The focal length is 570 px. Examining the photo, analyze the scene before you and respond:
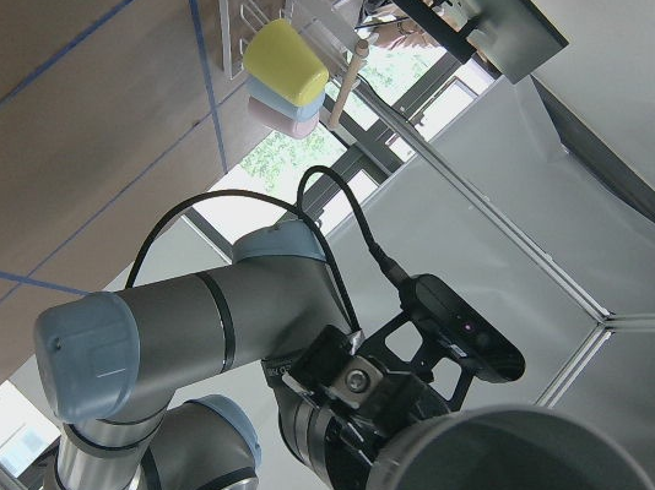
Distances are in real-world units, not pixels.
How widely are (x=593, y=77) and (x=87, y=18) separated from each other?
262.1 centimetres

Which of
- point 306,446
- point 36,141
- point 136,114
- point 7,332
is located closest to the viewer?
point 306,446

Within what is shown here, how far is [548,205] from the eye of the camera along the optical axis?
115.81 inches

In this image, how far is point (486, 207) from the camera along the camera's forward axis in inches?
54.38

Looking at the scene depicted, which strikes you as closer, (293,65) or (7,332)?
(293,65)

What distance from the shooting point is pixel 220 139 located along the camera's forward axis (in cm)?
108.8

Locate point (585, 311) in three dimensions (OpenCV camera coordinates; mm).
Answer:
(627, 162, 1385)

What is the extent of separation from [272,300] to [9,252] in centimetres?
50.8

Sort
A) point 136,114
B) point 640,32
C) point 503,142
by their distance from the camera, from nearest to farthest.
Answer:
point 136,114 → point 640,32 → point 503,142

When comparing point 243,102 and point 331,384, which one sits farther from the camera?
point 243,102

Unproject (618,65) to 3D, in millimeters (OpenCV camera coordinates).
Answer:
(1268, -783, 2454)

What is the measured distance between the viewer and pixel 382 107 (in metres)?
1.360

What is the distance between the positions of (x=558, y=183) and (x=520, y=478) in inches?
117.72

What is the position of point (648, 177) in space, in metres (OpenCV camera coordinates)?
(1.633, -0.347, 2.882)

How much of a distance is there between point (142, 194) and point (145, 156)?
134mm

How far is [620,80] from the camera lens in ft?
8.237

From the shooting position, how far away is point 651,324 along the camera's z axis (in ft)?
4.006

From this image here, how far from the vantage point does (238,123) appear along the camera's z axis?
1.104 m

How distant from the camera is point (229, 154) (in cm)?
123.4

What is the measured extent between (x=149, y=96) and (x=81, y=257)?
394 mm

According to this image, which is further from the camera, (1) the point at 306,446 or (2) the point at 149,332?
(1) the point at 306,446

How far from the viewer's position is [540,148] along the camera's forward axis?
2984 millimetres

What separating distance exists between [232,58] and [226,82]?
0.063 metres
